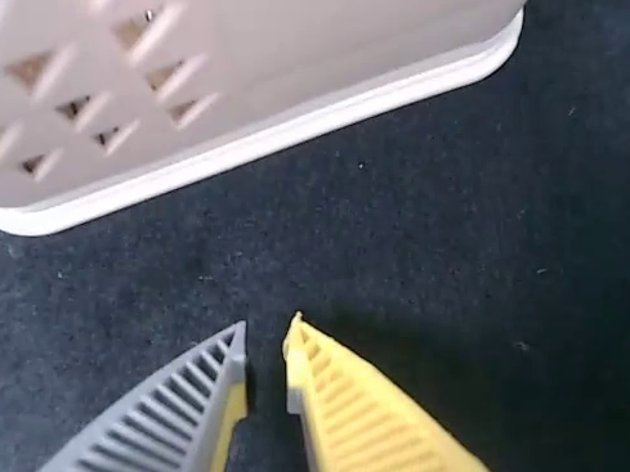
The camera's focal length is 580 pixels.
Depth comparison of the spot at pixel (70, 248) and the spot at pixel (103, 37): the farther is the spot at pixel (70, 248).
